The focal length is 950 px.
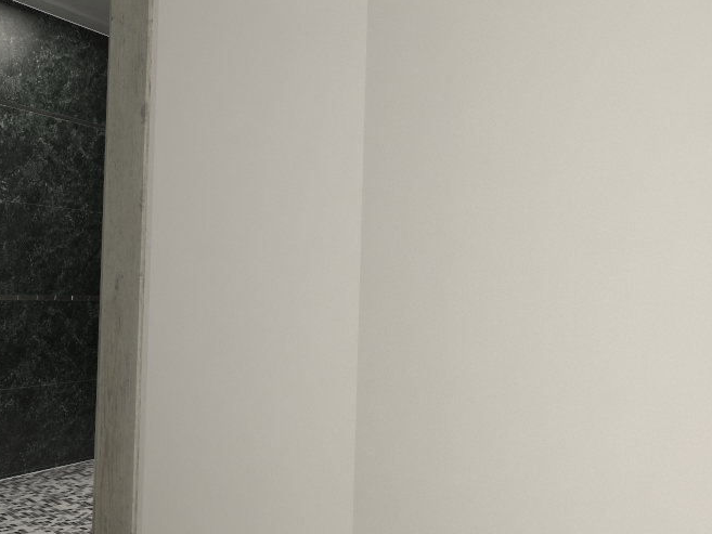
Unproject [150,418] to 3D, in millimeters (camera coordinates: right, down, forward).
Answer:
(-649, 480, 3045)

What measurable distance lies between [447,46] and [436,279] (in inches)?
25.3

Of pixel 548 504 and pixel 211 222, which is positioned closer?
pixel 548 504

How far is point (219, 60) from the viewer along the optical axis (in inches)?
117

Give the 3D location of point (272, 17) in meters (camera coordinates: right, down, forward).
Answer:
(-0.25, -0.75, 2.89)

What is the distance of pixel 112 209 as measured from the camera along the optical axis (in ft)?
10.4

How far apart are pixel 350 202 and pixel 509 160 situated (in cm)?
52

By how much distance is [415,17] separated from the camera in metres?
2.65

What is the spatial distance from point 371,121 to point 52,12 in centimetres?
387

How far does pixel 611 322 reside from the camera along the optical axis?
227cm

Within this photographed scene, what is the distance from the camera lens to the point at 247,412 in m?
2.88

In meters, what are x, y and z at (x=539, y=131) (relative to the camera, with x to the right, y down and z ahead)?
(0.47, -0.35, 2.41)

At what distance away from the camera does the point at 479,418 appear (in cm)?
248

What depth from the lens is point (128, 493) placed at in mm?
3065

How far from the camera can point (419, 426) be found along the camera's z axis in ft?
8.51

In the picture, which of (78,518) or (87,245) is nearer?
(78,518)

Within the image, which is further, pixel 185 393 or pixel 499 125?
pixel 185 393

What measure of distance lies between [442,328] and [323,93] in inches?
31.2

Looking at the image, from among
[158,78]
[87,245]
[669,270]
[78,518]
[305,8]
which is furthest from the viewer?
[87,245]

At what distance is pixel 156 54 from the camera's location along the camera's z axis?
3.08 metres

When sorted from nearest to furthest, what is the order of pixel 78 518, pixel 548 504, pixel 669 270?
1. pixel 669 270
2. pixel 548 504
3. pixel 78 518

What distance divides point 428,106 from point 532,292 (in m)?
0.61

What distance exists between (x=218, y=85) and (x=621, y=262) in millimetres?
1395
